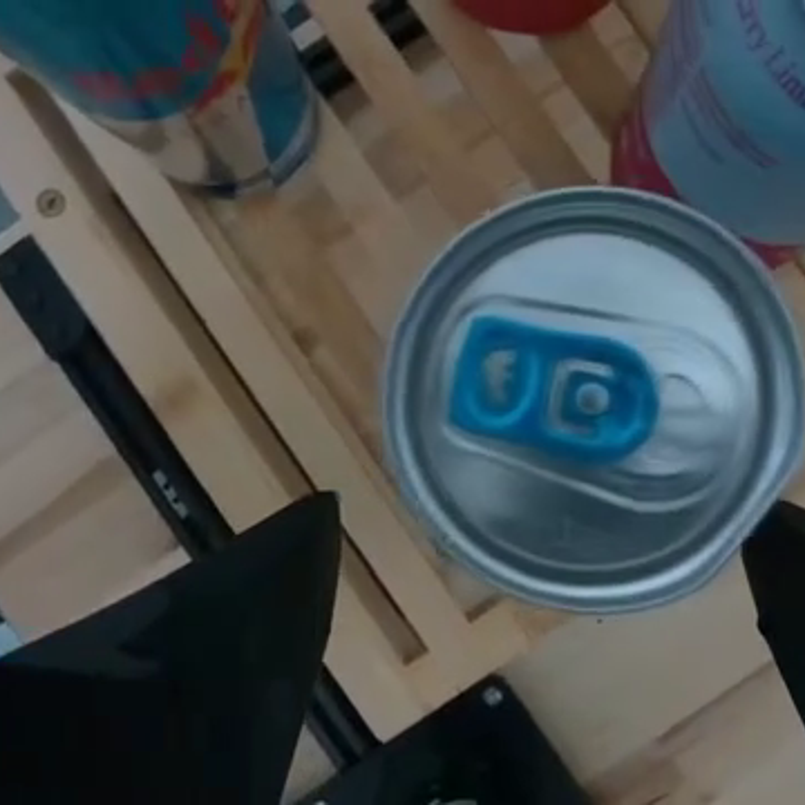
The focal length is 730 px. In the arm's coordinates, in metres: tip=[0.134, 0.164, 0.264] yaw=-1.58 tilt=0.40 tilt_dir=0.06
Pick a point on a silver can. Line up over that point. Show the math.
Silver can: at (595, 376)
Spot straight below the gripper: (561, 535)
Gap right in the picture ~ 0.004 m
Gap up in the picture ~ 0.023 m
Picture right, in the arm's axes = (cos(yaw), sin(yaw)) = (cos(-1.58), sin(-1.58)) = (-0.009, -1.000)
Picture up, in the arm's axes = (-sin(yaw), cos(yaw)) = (1.000, -0.009)
Move = gap right * picture right + gap up * picture up = 0.004 * (-0.009, -1.000) + 0.023 * (1.000, -0.009) = (0.023, -0.004) m
Target = tip + move = (0.134, 0.164) + (0.023, -0.004) = (0.157, 0.160) m
Distance to move = sqrt(0.023**2 + (-0.004)**2) = 0.023 m
Lined up before moving (within 0.02 m)? 0.023 >= 0.02, so no
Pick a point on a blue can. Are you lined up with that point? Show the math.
Blue can: at (180, 70)
Spot straight below the gripper: (561, 535)
Gap right in the picture ~ -0.075 m
Gap up in the picture ~ 0.089 m
Picture right, in the arm's axes = (cos(yaw), sin(yaw)) = (cos(-1.58), sin(-1.58)) = (-0.009, -1.000)
Picture up, in the arm's axes = (-sin(yaw), cos(yaw)) = (1.000, -0.009)
Move = gap right * picture right + gap up * picture up = -0.075 * (-0.009, -1.000) + 0.089 * (1.000, -0.009) = (0.090, 0.074) m
Target = tip + move = (0.134, 0.164) + (0.090, 0.074) = (0.224, 0.238) m
Distance to move = sqrt(0.090**2 + 0.074**2) = 0.117 m
Lined up (within 0.02 m)? 0.117 >= 0.02, so no
